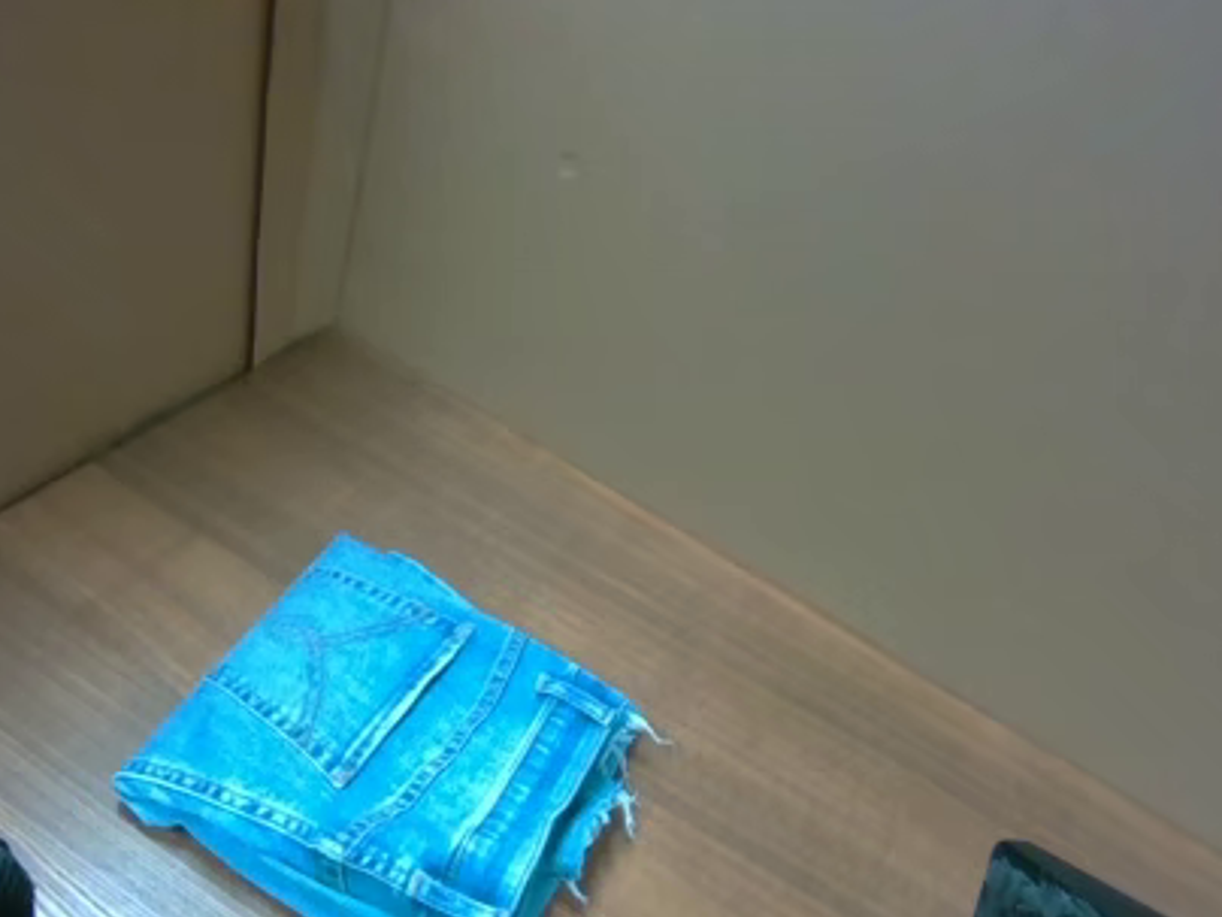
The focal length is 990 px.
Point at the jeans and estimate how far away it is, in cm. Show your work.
Location: (391, 755)
Endpoints: (227, 658), (577, 880)
Size in pixels = √((577 − 227)² + (880 − 658)²) = 414 px
True size ≈ 23.8 cm
Distance from the camera = focal length × true size ÷ size in pixels = 990 × 23.8 ÷ 414 = 56.9 cm
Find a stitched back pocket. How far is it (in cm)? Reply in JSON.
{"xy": [337, 661], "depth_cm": 58.6}
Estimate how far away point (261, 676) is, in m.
0.570
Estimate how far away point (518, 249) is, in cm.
74.9
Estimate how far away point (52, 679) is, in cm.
58.6
